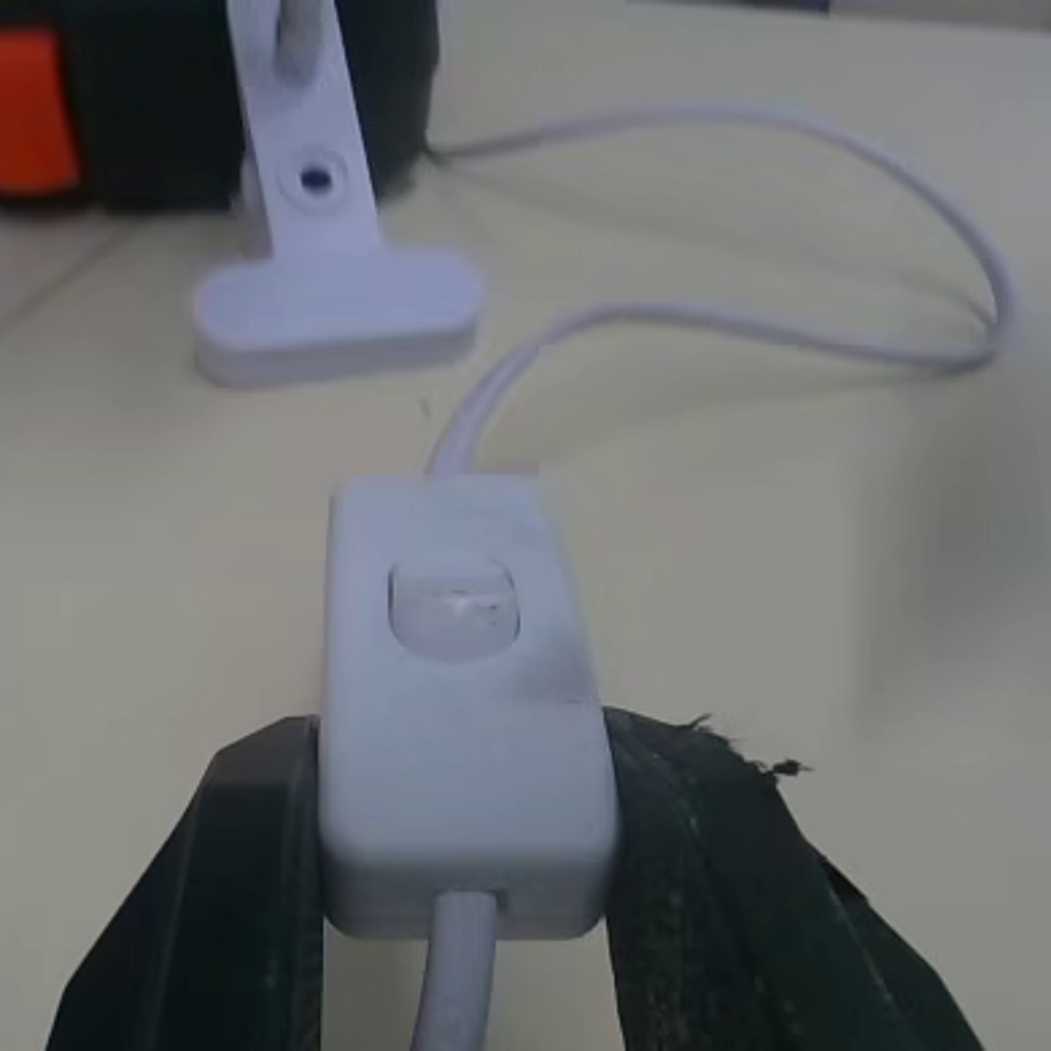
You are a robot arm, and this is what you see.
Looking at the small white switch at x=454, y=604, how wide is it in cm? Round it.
Roughly 1 cm.

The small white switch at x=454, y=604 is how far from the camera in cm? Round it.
That's 10 cm.

